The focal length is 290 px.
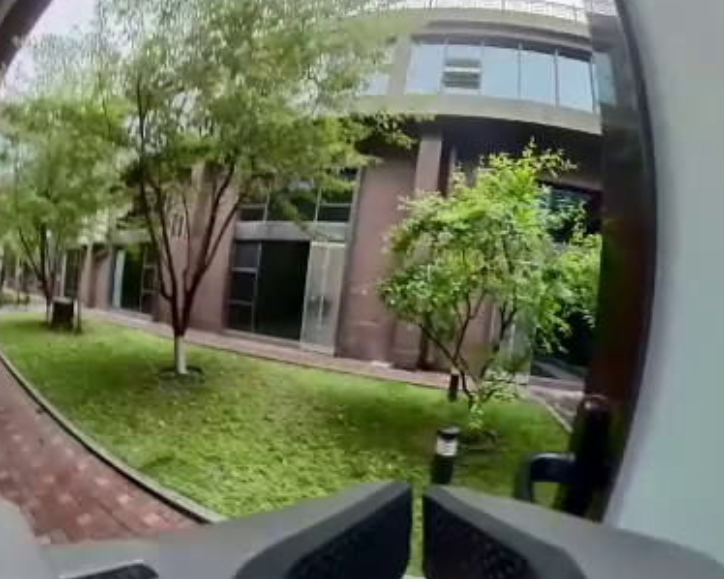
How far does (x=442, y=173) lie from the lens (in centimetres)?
602.4

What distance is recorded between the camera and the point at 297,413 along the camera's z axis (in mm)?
2946

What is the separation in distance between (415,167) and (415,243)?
4.202 metres

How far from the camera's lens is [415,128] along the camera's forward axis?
608.6 centimetres

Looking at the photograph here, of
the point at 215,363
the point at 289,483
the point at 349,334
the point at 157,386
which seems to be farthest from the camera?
the point at 349,334

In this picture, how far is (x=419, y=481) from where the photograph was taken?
1764mm

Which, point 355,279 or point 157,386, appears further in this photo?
point 355,279

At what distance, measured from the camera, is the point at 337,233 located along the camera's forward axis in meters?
6.872

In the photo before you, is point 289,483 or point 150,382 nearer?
point 289,483

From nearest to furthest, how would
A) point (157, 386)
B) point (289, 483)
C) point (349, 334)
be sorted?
point (289, 483), point (157, 386), point (349, 334)

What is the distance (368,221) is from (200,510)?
19.749ft

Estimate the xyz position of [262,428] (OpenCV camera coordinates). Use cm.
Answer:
(-96.1, 125.8, 248.9)

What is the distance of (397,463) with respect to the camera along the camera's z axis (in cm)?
202.4

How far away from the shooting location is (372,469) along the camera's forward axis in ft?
6.329

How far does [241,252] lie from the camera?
25.662ft

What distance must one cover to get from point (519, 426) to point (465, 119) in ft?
20.108

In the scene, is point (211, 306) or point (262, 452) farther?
point (211, 306)

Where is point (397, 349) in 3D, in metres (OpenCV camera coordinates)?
(0.726, 1.231, 5.870)

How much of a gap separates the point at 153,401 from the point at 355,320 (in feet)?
14.255

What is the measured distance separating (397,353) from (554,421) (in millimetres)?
3380

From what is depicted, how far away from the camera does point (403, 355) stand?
228.68 inches

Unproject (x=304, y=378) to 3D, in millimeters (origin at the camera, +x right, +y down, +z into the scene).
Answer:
(-898, 1339, 4328)

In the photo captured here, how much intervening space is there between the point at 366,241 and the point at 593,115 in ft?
18.645
